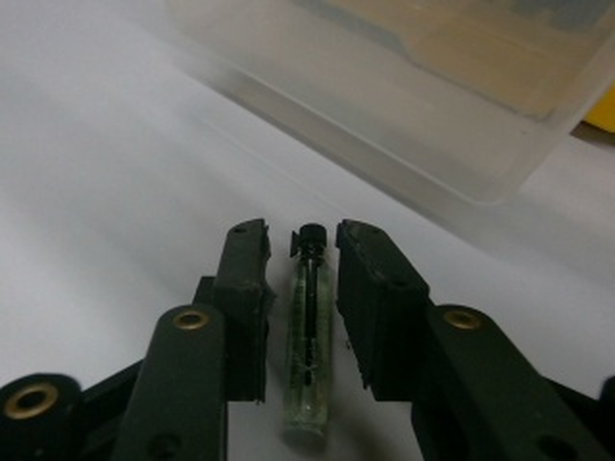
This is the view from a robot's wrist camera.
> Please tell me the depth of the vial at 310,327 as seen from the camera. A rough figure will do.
89 mm
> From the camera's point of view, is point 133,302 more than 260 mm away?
no
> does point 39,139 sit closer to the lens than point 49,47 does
yes
